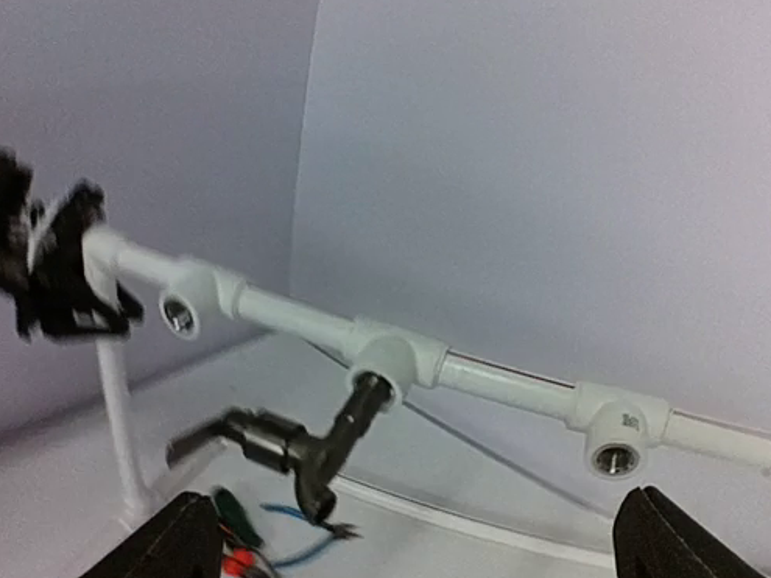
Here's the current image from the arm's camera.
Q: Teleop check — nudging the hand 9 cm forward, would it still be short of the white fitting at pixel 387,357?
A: yep
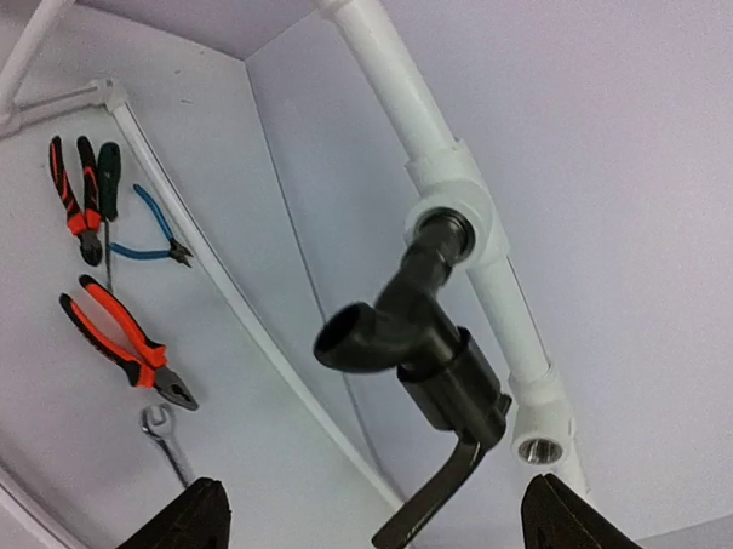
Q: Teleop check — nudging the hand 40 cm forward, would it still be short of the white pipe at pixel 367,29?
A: nope
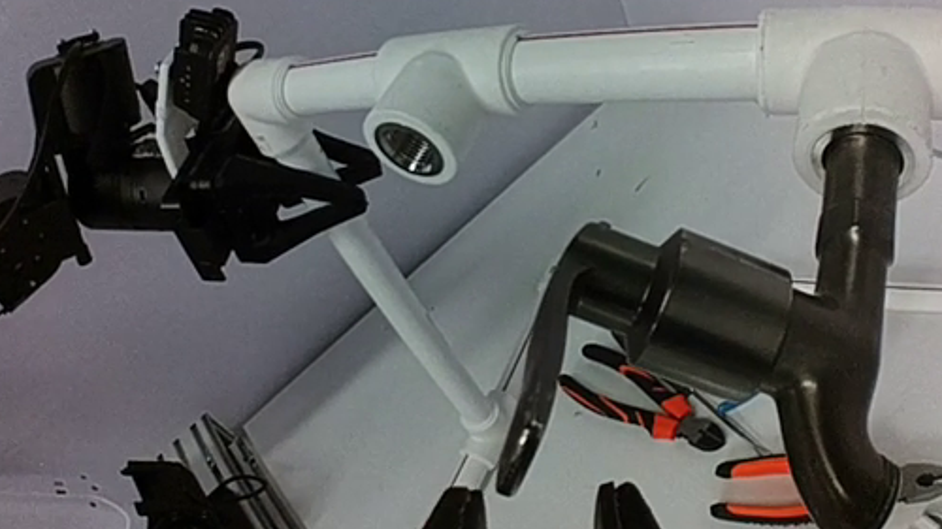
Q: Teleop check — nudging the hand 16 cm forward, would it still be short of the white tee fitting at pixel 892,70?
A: nope
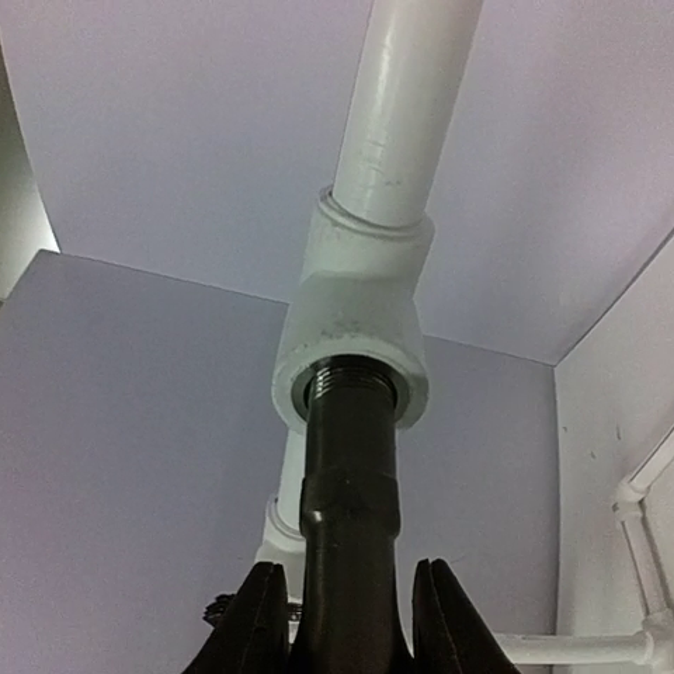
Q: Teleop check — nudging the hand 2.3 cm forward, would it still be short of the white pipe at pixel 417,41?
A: yep
